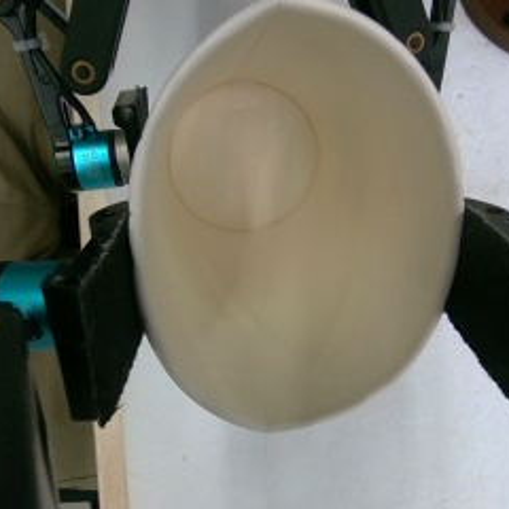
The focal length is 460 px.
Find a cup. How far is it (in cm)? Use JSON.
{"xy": [285, 232], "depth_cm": 15.7}
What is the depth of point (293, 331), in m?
0.124
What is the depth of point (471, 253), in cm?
9.7
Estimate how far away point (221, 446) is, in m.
0.227
